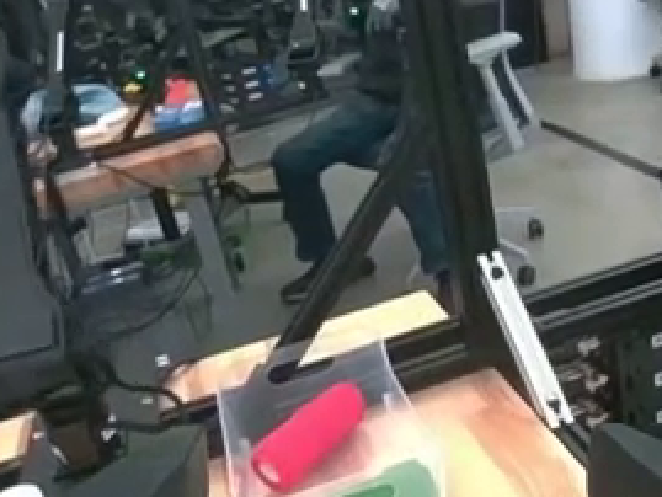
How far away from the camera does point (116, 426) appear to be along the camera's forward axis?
669mm

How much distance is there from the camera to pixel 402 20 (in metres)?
0.63

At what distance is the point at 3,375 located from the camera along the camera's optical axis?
0.60 m

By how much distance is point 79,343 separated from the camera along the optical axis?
614 mm

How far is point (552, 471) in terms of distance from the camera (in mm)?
567

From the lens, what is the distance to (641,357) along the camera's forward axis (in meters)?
0.74

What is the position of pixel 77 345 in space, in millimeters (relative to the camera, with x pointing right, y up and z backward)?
(-196, -76, -613)

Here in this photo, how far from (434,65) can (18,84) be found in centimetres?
33.2

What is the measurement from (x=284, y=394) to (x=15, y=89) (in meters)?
0.33

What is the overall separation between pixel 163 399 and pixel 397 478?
0.31m

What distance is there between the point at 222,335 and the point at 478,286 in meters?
1.92

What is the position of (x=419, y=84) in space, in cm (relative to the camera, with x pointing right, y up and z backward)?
(7.0, 12.7, -64.1)

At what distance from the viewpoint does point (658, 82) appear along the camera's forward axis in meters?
4.63

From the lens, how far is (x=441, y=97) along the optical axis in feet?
2.11

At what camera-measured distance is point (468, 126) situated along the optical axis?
653mm

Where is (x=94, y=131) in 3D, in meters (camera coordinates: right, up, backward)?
(-0.585, 0.286, -2.009)

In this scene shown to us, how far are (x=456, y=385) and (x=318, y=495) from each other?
0.24 metres
